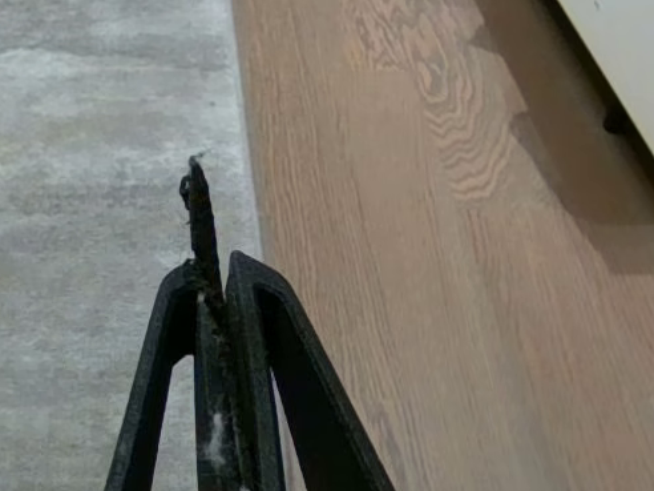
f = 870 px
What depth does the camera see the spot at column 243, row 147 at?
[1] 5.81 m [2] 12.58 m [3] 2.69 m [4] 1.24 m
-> 4
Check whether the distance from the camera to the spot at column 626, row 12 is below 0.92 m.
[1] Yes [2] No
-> 2
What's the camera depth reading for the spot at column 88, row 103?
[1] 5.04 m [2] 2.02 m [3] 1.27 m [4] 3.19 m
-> 3
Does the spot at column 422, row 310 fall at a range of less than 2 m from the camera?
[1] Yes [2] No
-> 1
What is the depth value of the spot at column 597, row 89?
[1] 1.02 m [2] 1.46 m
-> 2
